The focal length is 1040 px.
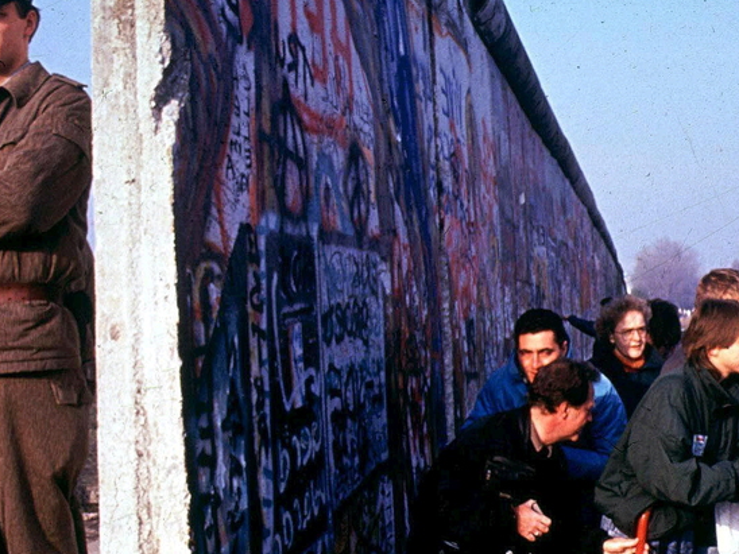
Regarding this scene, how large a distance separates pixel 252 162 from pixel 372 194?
167 centimetres

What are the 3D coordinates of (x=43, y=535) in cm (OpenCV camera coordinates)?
(-96, 77, 312)

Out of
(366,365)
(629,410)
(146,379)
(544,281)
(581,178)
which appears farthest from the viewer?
(581,178)

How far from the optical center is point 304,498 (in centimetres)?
363

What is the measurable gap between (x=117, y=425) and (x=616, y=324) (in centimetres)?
365

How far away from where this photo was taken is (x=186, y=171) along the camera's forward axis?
2857 mm

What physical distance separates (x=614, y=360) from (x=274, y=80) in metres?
2.97

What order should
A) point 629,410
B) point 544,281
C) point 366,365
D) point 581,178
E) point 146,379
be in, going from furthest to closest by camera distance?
point 581,178
point 544,281
point 629,410
point 366,365
point 146,379

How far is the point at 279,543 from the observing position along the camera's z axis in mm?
3338

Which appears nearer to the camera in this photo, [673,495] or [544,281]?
[673,495]

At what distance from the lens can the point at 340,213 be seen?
14.4 feet

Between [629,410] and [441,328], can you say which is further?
[441,328]

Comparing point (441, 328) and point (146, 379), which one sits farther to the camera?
point (441, 328)

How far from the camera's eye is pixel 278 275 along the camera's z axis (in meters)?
3.51

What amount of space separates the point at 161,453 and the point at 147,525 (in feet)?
0.64

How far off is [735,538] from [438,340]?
2942 mm

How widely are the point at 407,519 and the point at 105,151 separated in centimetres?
323

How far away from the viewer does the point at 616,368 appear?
19.0 ft

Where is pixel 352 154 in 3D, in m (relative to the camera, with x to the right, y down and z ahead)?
(-0.07, -0.55, 4.66)

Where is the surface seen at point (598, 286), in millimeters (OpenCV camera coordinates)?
(5905, 242, 26538)

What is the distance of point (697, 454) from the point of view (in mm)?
3896

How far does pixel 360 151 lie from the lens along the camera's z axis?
15.8 ft

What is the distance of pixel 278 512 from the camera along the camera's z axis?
3.34 metres
